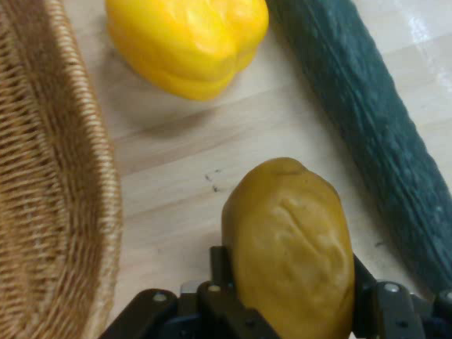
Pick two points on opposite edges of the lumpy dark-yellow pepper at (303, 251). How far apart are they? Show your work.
Physical size: about 4.0 cm
Endpoints: (232, 266), (350, 242)
Size in pixels = sqrt((350 - 232)^2 + (266 - 242)^2) = 120 px
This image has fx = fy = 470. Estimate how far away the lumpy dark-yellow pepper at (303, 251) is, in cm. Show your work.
Distance = focal length * physical size / size in pixels = 470 * 4.0 / 120 = 15.7 cm
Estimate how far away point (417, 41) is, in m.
0.29
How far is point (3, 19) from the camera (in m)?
0.30
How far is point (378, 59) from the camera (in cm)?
25.0
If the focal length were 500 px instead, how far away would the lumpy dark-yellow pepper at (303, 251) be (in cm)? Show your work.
Distance = focal length * physical size / size in pixels = 500 * 4.0 / 120 = 16.7 cm
